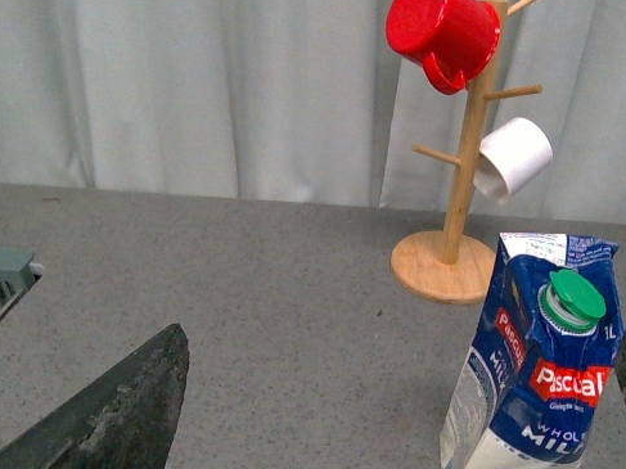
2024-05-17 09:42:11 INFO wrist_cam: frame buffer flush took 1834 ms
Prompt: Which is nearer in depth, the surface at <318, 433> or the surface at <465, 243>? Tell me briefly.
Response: It looks like the surface at <318, 433> is nearer.

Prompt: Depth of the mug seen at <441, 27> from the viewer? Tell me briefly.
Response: The mug seen at <441, 27> sits about 39.1 cm away.

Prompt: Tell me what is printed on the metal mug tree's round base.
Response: The mug tree is wooden, and no print is visible on its base.

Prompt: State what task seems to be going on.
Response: The gripper may be handling mugs on the rack or the carton, but the exact task isn't clear.

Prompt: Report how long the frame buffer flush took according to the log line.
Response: 1834 ms

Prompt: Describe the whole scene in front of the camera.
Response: A wooden mug tree holding a red mug and a white mug stands on a grey surface in front of a pale curtain. A blue and white Pascual milk carton with a green cap is in the right foreground. A dark gripper finger reaches in from the lower left, and part of a grey-green object shows at the left edge.

